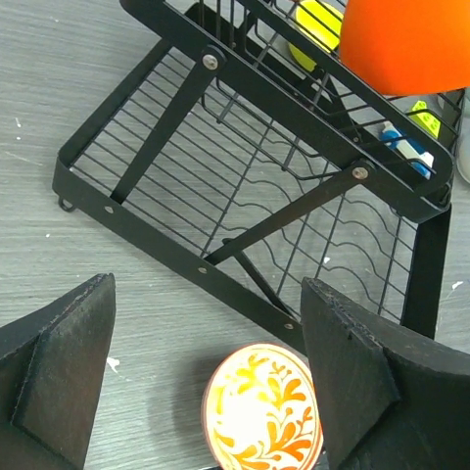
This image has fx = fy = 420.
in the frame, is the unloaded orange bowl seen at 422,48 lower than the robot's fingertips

no

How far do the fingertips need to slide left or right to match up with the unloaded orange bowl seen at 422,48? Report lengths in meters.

right 0.089 m

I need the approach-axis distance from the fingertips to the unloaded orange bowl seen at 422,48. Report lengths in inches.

3.5 in

